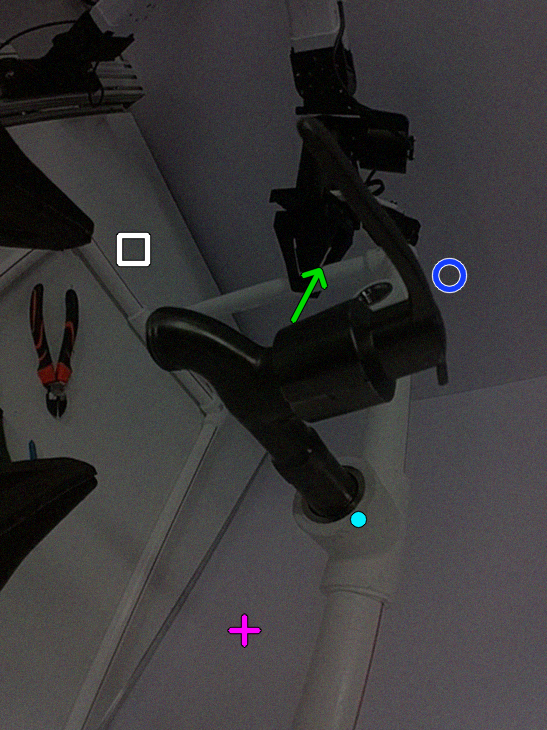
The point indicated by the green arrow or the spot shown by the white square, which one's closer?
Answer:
point indicated by the green arrow
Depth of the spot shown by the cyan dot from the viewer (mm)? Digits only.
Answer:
143
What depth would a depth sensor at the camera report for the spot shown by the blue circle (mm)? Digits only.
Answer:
585
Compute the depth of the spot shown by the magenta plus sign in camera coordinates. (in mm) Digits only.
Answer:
439
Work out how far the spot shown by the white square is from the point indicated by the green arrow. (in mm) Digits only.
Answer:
331
